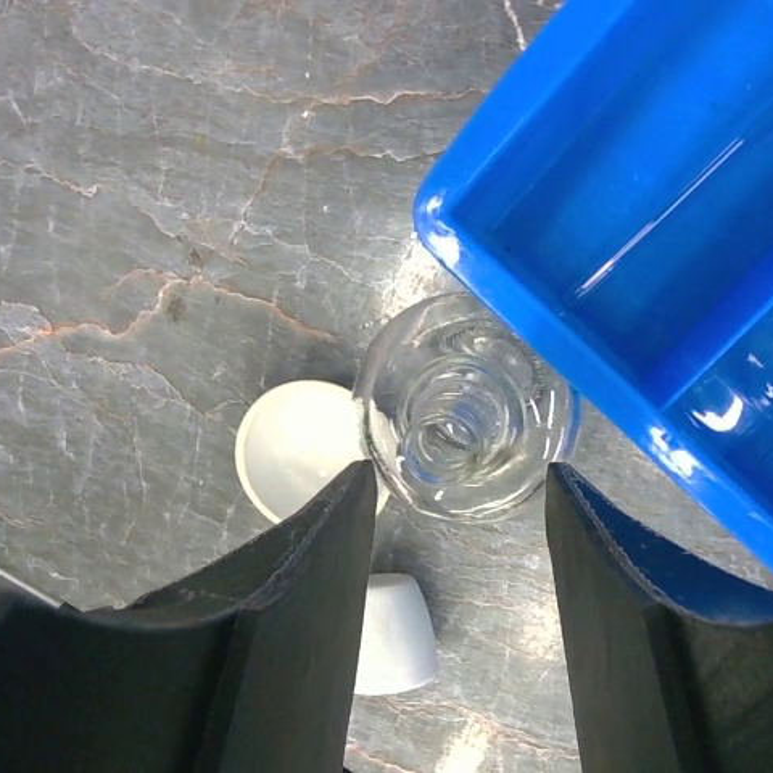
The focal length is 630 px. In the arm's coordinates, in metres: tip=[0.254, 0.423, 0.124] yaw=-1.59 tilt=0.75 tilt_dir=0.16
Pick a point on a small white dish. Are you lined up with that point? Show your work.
Small white dish: at (298, 438)
Going straight down, the gripper lands at: (486, 434)
Offset right in the picture: about -0.082 m
Offset up in the picture: about -0.013 m
Picture right, in the arm's axes = (cos(yaw), sin(yaw)) = (cos(-1.59), sin(-1.59)) = (-0.019, -1.000)
Picture up, in the arm's axes = (-sin(yaw), cos(yaw)) = (1.000, -0.019)
Move = offset right * picture right + offset up * picture up = -0.082 * (-0.019, -1.000) + (-0.013) * (1.000, -0.019) = (-0.011, 0.082) m
Goal = tip + move = (0.254, 0.423) + (-0.011, 0.082) = (0.243, 0.505) m
Distance to move = sqrt((-0.011)^2 + 0.082^2) = 0.083 m
Lined up (within 0.02 m)? 0.083 >= 0.02, so no
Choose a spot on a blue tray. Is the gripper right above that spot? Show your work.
Blue tray: at (682, 165)
Going straight down, the gripper lands at: (486, 434)
Offset right in the picture: about 0.064 m
Offset up in the picture: about 0.090 m
Picture right, in the arm's axes = (cos(yaw), sin(yaw)) = (cos(-1.59), sin(-1.59)) = (-0.019, -1.000)
Picture up, in the arm's axes = (-sin(yaw), cos(yaw)) = (1.000, -0.019)
Move = offset right * picture right + offset up * picture up = 0.064 * (-0.019, -1.000) + 0.090 * (1.000, -0.019) = (0.089, -0.066) m
Goal = tip + move = (0.254, 0.423) + (0.089, -0.066) = (0.343, 0.357) m
Distance to move = sqrt(0.089^2 + (-0.066)^2) = 0.111 m
Lined up (within 0.02 m)? 0.111 >= 0.02, so no
